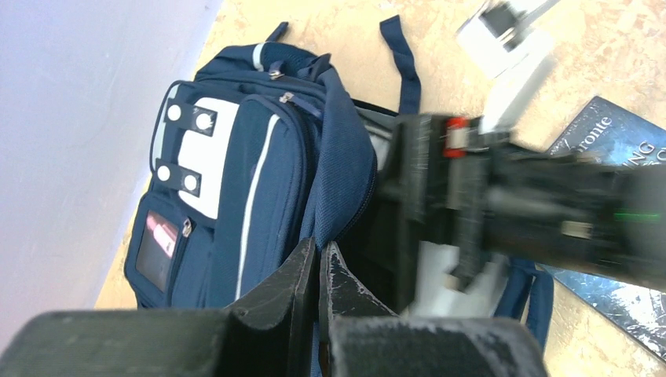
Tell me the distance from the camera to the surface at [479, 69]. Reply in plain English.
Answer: 355 millimetres or so.
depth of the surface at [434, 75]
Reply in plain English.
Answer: Roughly 372 millimetres from the viewpoint.
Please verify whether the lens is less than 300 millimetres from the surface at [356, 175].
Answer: Yes.
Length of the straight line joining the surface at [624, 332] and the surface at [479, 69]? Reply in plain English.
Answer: Just about 276 millimetres.
